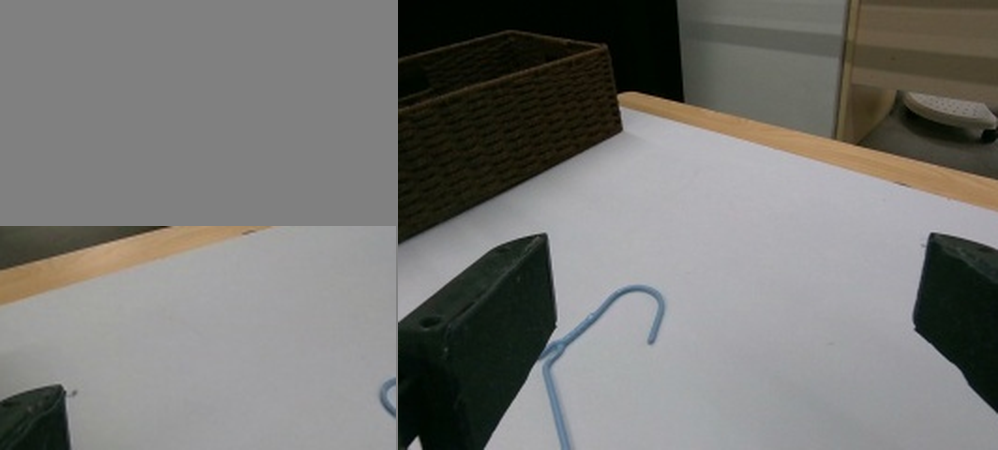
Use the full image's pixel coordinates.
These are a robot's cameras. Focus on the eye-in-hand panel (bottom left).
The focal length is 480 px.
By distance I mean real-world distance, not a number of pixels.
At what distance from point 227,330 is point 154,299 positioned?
3.11 inches

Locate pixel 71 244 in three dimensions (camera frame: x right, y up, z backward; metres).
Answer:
(-0.433, 0.320, -1.721)

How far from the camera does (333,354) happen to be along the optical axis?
1.298ft

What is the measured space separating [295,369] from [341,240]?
0.247m

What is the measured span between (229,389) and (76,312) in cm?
16.3

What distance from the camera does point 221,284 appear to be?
1.568 ft

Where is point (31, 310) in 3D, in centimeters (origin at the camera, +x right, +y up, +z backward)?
(-14.5, 2.3, -43.6)

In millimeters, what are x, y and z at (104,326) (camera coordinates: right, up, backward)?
(-79, 10, -420)

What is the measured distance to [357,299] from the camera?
461 mm

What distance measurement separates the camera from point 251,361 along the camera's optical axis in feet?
1.270

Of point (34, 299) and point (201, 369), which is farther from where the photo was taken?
point (34, 299)

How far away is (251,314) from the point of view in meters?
0.437

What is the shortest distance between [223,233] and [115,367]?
278mm

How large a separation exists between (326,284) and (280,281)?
4.8 centimetres

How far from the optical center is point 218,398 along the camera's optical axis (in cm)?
35.2

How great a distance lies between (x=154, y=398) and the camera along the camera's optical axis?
0.351 metres

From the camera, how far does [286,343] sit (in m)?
0.405

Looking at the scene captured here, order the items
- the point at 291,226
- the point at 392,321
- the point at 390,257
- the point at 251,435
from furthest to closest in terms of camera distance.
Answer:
1. the point at 291,226
2. the point at 390,257
3. the point at 392,321
4. the point at 251,435

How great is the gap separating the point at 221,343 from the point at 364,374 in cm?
12.0

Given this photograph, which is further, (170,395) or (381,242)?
(381,242)

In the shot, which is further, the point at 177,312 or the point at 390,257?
the point at 390,257

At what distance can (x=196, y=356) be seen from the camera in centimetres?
38.9

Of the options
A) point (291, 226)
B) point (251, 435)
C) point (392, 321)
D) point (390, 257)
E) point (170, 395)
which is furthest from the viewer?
point (291, 226)
